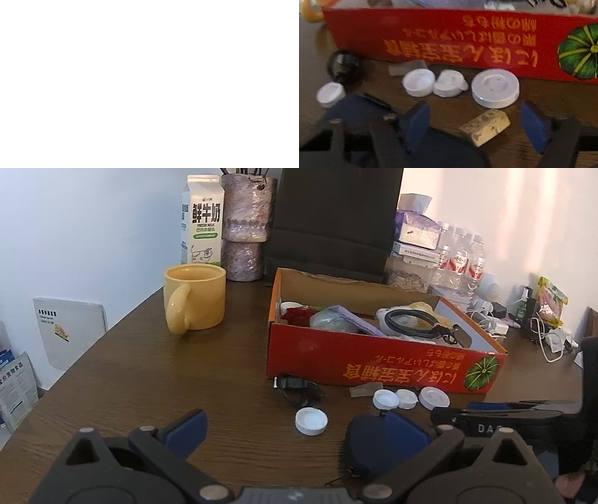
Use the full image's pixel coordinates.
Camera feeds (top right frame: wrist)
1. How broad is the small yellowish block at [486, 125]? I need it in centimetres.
Something like 1.9 centimetres.
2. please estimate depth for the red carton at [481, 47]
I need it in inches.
It's about 8.5 inches away.
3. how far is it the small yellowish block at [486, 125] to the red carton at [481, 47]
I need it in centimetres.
Approximately 7.4 centimetres.
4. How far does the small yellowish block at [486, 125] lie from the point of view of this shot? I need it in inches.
I'd say 6.4 inches.
